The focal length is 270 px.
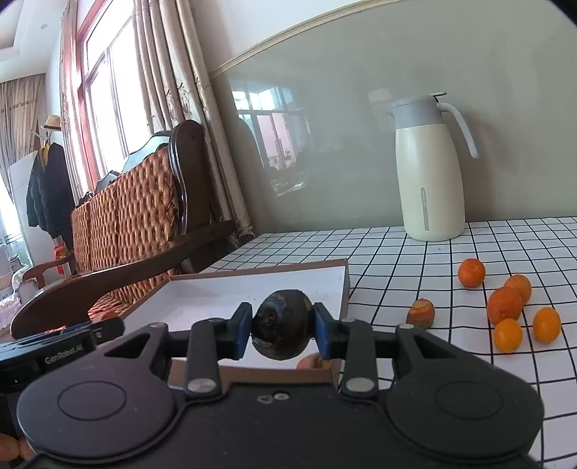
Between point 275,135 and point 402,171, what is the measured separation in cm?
38.8

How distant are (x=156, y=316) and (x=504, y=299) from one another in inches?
19.32

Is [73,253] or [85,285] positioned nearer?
[85,285]

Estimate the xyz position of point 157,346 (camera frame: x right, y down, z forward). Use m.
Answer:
(-0.039, 0.031, 0.072)

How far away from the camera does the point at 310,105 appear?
62.1 cm

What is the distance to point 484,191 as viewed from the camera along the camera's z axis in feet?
1.531

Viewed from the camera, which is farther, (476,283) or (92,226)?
(92,226)

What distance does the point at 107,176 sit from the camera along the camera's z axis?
1124 mm

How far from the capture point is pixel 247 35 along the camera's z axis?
0.636 metres

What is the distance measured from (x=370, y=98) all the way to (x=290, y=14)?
13.92 inches

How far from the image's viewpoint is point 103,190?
1.085m

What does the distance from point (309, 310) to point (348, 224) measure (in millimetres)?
583

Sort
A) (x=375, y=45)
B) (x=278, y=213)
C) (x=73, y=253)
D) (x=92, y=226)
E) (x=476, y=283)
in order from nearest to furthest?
(x=476, y=283)
(x=375, y=45)
(x=278, y=213)
(x=92, y=226)
(x=73, y=253)

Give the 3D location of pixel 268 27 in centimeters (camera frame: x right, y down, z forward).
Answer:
(-4.6, -63.8, 59.5)

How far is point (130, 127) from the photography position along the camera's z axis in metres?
1.227

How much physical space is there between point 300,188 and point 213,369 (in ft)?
2.269

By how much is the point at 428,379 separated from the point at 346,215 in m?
0.647

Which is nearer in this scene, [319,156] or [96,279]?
[96,279]

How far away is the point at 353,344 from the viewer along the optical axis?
3.07 inches

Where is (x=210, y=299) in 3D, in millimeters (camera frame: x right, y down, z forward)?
(-125, 93, 442)

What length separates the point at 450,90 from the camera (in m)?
0.429

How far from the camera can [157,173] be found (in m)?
0.754

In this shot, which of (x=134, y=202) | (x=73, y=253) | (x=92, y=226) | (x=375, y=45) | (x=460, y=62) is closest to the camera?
(x=460, y=62)
